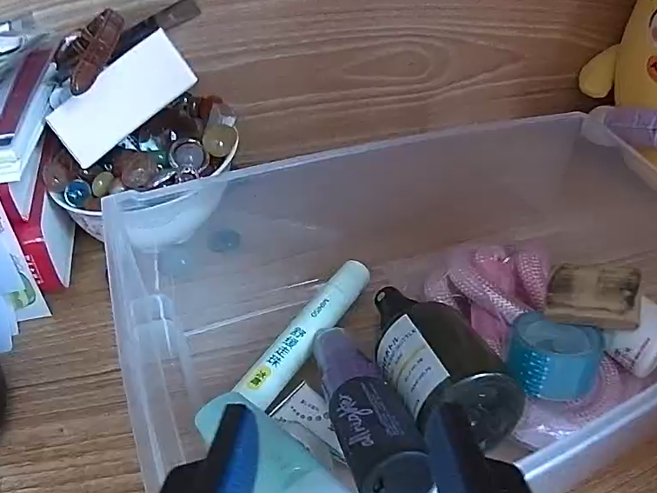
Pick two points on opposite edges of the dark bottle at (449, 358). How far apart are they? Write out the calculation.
Real size ≈ 3.5 cm
Endpoints: (399, 395), (479, 337)
Size in pixels = √((479 − 399)² + (395 − 337)²) = 99 px
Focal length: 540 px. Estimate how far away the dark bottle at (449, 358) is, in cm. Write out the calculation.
Depth = focal length × real size / size in pixels = 540 × 3.5 / 99 = 19.1 cm
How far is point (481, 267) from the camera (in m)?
0.25
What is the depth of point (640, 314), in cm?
18.3
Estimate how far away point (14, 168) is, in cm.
20.0
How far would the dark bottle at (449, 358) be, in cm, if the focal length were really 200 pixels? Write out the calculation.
Depth = focal length × real size / size in pixels = 200 × 3.5 / 99 = 7.1 cm
